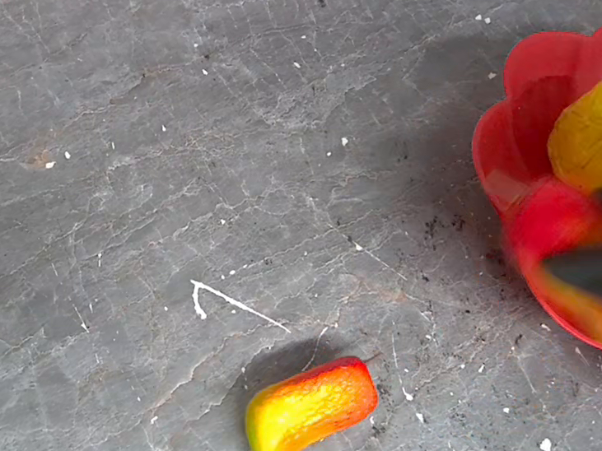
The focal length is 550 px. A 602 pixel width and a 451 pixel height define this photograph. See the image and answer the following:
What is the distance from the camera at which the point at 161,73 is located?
16.39 inches

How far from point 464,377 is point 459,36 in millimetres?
260

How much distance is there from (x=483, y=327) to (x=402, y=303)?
2.05 inches

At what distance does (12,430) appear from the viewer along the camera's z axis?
29.2 cm

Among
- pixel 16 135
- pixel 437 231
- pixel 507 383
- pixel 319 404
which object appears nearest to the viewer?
pixel 319 404

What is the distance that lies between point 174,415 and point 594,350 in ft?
0.898

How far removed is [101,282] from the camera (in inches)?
13.44

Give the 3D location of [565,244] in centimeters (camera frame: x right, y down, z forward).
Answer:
(12.3, 1.0, 32.9)

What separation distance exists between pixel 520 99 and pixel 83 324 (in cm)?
32.0

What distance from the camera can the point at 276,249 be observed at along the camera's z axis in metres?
0.388

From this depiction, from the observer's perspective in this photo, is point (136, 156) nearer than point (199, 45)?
Yes

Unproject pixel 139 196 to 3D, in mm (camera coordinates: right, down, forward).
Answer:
(-111, -20, 372)

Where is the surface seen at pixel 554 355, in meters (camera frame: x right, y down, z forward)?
(0.152, 0.079, 0.417)

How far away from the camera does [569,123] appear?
1.282ft

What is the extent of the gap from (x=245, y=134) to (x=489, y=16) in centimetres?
23.6

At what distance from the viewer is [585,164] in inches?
14.79

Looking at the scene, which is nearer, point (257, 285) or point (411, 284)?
point (257, 285)

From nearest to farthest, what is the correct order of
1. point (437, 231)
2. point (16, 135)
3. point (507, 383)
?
point (16, 135)
point (507, 383)
point (437, 231)

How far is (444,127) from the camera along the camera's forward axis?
468 mm

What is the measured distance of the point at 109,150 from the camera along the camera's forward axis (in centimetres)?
37.8

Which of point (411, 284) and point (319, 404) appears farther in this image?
point (411, 284)

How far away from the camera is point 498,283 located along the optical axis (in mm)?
426

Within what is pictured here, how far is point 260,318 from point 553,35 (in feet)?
0.913
